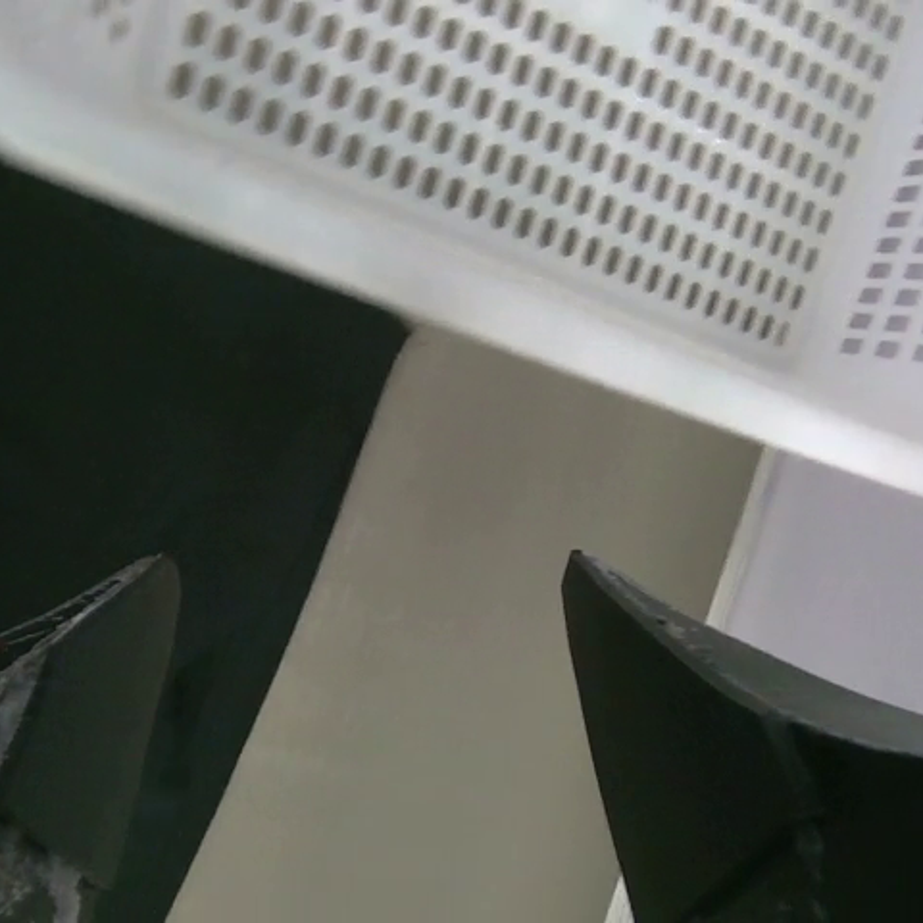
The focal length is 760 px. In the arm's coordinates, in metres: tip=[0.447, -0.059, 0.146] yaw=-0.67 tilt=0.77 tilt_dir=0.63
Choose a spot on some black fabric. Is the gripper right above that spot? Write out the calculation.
Black fabric: at (35, 393)
Spot straight below the gripper: (283, 478)
Offset right in the picture ≈ -0.080 m
Offset up in the picture ≈ 0.030 m
Picture right, in the arm's axes = (cos(yaw), sin(yaw)) = (cos(-0.67), sin(-0.67)) = (0.784, -0.621)
Picture up, in the arm's axes = (-sin(yaw), cos(yaw)) = (0.621, 0.784)
Move = offset right * picture right + offset up * picture up = -0.080 * (0.784, -0.621) + 0.030 * (0.621, 0.784) = (-0.044, 0.073) m
New position = tip + move = (0.447, -0.059) + (-0.044, 0.073) = (0.403, 0.014) m
Length of the move = sqrt((-0.044)^2 + 0.073^2) = 0.085 m
Lined up (within 0.02 m)? 0.085 >= 0.02, so no
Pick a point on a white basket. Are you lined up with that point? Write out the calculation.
White basket: at (831, 239)
Spot straight below the gripper: (283, 478)
Offset right in the picture ≈ 0.222 m
Offset up in the picture ≈ 0.093 m
Picture right, in the arm's axes = (cos(yaw), sin(yaw)) = (cos(-0.67), sin(-0.67)) = (0.784, -0.621)
Picture up, in the arm's axes = (-sin(yaw), cos(yaw)) = (0.621, 0.784)
Move = offset right * picture right + offset up * picture up = 0.222 * (0.784, -0.621) + 0.093 * (0.621, 0.784) = (0.232, -0.065) m
New position = tip + move = (0.447, -0.059) + (0.232, -0.065) = (0.679, -0.124) m
Length of the move = sqrt(0.232^2 + (-0.065)^2) = 0.241 m
Lined up (within 0.02 m)? 0.241 >= 0.02, so no
